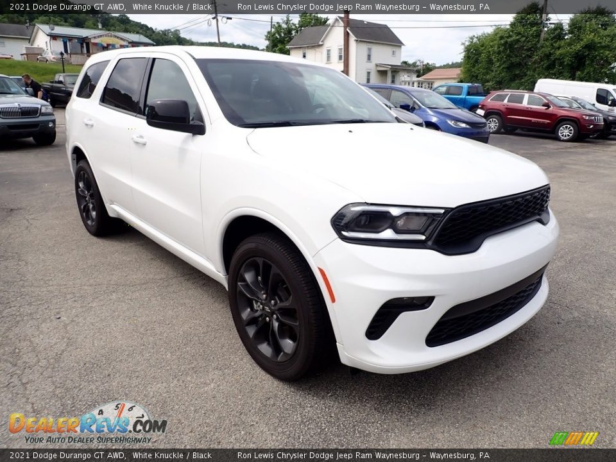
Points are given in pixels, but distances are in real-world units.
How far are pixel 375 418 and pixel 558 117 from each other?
52.8 ft

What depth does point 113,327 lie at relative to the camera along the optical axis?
299 cm

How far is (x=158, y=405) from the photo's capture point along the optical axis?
7.45ft

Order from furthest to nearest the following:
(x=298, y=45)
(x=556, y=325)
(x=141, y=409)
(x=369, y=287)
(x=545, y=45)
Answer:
(x=298, y=45) > (x=545, y=45) > (x=556, y=325) > (x=141, y=409) > (x=369, y=287)

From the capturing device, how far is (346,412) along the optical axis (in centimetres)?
225

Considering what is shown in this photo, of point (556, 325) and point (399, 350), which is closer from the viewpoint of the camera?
point (399, 350)

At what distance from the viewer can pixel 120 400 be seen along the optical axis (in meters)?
2.31

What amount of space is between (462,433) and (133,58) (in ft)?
12.1

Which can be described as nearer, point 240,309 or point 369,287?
point 369,287

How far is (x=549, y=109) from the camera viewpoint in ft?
50.9

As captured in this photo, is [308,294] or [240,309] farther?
[240,309]

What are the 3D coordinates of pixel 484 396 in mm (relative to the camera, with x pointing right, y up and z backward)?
(924, -864, -2359)

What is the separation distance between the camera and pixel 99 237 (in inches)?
186

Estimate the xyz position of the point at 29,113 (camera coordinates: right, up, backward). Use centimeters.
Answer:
(-657, 276, -1063)

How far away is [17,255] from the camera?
167 inches

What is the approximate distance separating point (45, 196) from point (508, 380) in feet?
21.1

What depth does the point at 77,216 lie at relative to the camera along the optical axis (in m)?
5.51

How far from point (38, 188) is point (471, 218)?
6.94m

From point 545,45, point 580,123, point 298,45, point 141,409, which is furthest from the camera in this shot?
point 298,45

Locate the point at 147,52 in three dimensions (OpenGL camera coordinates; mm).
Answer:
(-1291, 1441, -3639)

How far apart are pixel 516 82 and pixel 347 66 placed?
51.1 feet

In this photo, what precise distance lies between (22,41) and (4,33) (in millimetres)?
2514

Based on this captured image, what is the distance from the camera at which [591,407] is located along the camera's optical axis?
2283mm
